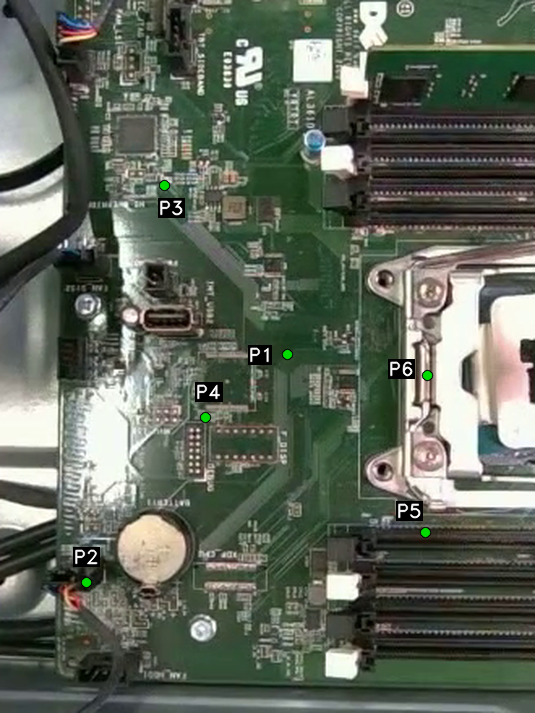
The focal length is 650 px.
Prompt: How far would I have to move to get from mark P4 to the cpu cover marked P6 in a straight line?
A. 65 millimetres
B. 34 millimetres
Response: A.

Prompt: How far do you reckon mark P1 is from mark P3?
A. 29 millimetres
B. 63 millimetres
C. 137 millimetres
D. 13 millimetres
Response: B.

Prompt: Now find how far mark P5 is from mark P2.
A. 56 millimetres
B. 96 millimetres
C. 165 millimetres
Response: B.

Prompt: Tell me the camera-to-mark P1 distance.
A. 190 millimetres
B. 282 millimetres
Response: A.

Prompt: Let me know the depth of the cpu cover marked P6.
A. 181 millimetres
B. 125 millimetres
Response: A.

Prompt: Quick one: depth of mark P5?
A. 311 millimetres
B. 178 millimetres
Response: B.

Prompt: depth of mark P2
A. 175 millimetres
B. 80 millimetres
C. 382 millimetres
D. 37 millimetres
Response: A.

